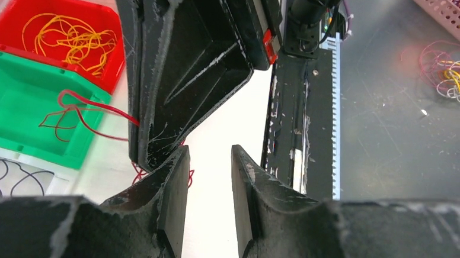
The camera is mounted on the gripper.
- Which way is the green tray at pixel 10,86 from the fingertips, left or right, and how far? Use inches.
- 12.6in to the left
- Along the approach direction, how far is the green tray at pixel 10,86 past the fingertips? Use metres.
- about 0.217m
